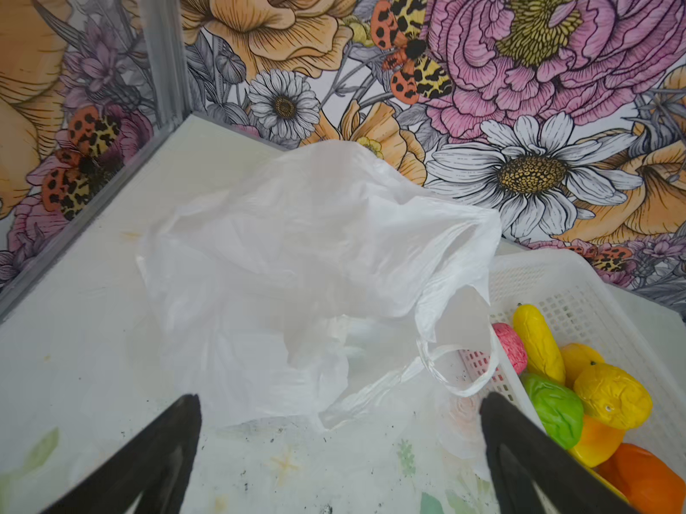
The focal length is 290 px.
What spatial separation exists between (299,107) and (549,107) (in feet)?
1.28

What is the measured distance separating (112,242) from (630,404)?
653 millimetres

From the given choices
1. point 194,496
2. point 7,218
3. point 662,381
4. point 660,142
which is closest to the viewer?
point 194,496

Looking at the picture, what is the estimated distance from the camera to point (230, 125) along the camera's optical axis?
55.4 centimetres

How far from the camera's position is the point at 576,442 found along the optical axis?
357 millimetres

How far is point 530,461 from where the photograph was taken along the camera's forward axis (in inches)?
2.78

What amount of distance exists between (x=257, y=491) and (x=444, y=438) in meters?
0.23

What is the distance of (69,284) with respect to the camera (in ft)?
1.07

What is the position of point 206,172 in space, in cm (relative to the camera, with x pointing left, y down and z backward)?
(21.8, -12.7, -45.8)

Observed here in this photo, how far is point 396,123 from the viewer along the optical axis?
48.6 cm

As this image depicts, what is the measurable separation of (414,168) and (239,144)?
0.32 metres

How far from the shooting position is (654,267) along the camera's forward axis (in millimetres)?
611

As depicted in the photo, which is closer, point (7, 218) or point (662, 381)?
point (7, 218)

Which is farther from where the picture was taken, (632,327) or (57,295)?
(632,327)

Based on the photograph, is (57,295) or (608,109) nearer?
(57,295)

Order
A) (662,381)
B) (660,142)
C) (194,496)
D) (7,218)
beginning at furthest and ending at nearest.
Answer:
(660,142)
(662,381)
(7,218)
(194,496)

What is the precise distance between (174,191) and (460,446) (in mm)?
508

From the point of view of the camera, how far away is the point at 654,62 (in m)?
0.36

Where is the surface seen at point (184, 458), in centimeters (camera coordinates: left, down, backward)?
(4.6, 5.5, -8.6)

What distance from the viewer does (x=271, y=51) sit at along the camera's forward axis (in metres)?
0.44

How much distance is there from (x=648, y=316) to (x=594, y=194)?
31.6 cm

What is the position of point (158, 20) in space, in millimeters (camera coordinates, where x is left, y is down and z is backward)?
(269, -324, -410)

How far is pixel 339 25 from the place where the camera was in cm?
39.6
